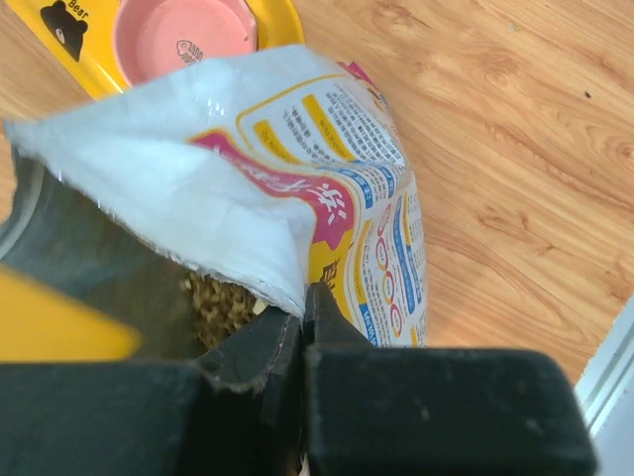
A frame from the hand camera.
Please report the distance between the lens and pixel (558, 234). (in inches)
It's 17.0 inches away.
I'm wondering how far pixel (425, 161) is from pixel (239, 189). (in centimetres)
roughly 32.6 centimetres
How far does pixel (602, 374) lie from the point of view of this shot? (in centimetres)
I'd estimate 46.6 centimetres.
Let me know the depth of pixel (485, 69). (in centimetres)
Pixel (485, 69) sits about 42.0 centimetres away.
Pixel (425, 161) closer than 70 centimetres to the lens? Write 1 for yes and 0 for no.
1
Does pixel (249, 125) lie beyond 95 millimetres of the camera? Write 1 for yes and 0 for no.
1
